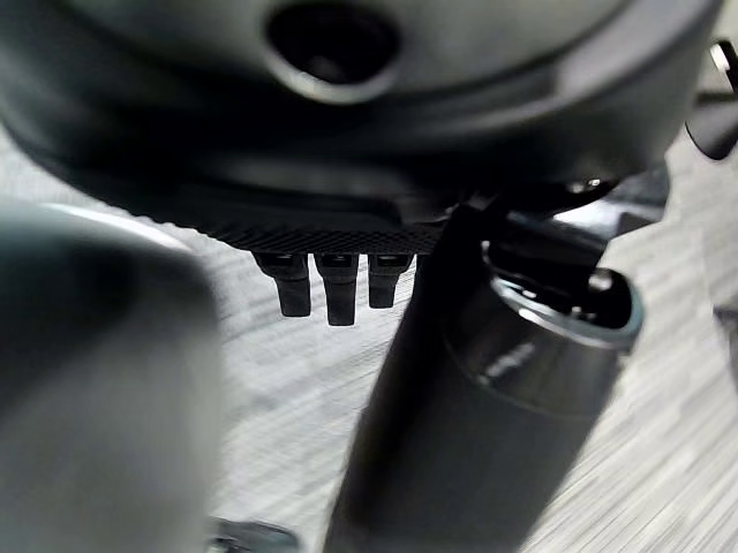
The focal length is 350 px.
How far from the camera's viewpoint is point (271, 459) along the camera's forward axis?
0.531 meters

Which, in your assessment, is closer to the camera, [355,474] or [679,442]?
[355,474]

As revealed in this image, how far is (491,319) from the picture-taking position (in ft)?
0.191

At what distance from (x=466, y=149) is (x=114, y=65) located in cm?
4.8

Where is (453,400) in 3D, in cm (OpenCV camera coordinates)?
(1.2, 2.0, 6.3)

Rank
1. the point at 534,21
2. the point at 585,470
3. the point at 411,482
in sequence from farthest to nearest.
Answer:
the point at 585,470
the point at 411,482
the point at 534,21

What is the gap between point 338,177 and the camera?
0.056 m

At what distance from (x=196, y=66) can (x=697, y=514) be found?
129.9cm

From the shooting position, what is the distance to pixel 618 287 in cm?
6.2

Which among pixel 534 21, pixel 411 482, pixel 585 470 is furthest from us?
pixel 585 470

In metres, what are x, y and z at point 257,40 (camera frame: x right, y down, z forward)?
(-0.016, -0.031, 0.043)

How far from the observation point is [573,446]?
6.2 cm

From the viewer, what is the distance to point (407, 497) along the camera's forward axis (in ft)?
0.243

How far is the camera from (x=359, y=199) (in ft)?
0.194

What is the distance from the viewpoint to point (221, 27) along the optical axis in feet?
0.140

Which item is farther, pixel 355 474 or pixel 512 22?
pixel 355 474

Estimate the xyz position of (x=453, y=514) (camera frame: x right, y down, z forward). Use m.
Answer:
(0.014, 0.045, 0.071)

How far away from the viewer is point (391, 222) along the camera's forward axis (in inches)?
2.59

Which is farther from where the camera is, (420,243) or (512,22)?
(420,243)

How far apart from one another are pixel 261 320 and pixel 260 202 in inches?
19.80

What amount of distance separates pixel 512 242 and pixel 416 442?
0.043m

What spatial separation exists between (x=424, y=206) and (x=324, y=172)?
0.059 ft
